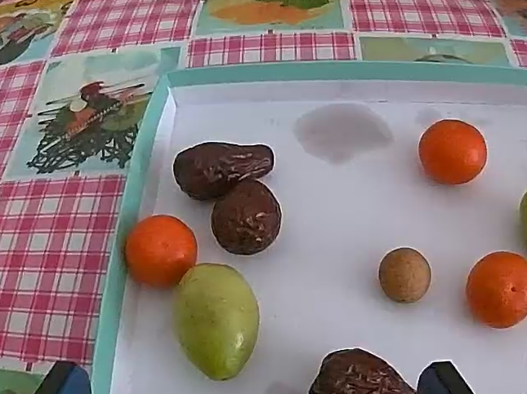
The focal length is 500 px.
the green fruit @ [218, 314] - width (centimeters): 3.7
